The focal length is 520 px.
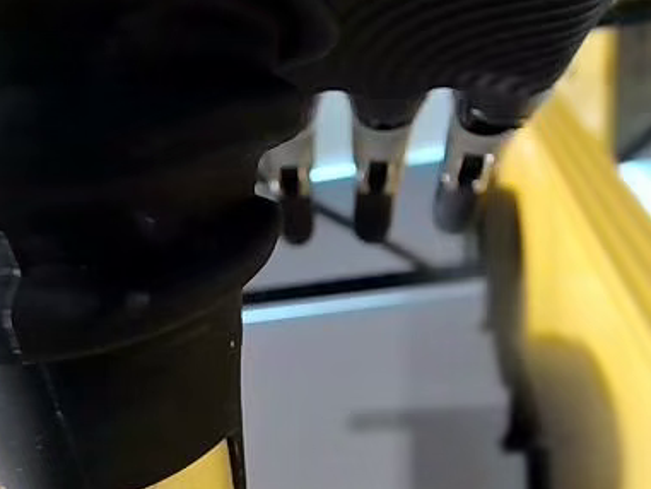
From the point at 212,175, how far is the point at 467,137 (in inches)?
3.87

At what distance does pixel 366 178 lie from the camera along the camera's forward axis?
0.169m

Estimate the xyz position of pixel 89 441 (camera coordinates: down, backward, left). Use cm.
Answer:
(2.6, -6.6, 3.1)

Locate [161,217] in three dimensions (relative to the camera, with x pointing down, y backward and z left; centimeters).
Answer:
(-0.3, -5.9, 1.9)

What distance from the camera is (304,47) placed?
6.8cm

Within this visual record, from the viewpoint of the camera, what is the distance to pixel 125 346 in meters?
0.060

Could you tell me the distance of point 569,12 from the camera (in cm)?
8.2

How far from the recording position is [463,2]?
3.11 inches

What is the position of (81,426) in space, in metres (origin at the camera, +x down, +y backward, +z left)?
(0.024, -0.064, 0.032)

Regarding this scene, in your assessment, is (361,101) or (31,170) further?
(361,101)

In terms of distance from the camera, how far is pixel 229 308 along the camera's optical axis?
0.070 metres

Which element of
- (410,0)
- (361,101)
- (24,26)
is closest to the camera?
(24,26)

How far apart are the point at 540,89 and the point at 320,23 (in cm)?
5.3

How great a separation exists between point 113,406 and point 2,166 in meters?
0.032

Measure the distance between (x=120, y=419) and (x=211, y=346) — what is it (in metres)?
0.015

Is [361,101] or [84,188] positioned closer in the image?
[84,188]

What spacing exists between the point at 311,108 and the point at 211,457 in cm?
6.1

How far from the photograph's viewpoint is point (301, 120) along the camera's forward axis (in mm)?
74

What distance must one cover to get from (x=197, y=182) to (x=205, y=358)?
0.025 m

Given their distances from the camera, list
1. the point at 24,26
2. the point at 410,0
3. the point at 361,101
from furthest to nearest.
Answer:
the point at 361,101 > the point at 410,0 > the point at 24,26

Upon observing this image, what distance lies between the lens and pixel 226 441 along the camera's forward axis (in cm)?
7.9

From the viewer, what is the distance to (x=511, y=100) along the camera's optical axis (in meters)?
0.105
